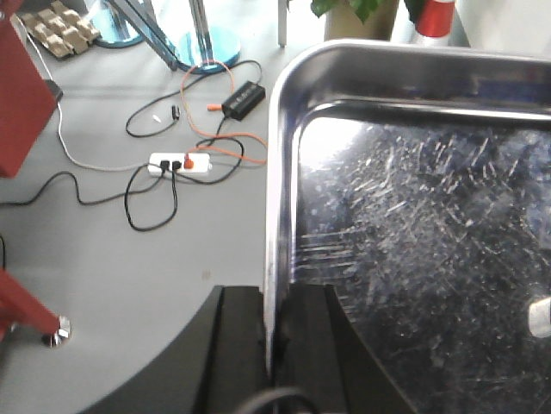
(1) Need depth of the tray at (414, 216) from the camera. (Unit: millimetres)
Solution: It's roughly 181 mm from the lens.
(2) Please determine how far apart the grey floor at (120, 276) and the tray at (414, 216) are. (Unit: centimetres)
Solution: roughly 109.9 cm
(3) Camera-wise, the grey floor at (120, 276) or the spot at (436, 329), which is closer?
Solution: The spot at (436, 329).
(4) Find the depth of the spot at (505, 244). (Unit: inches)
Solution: Approximately 7.7 in.
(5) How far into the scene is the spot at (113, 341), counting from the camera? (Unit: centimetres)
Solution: Somewhere near 110.0 cm.
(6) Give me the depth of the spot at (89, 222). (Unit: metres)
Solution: Roughly 1.294 m from the viewpoint.
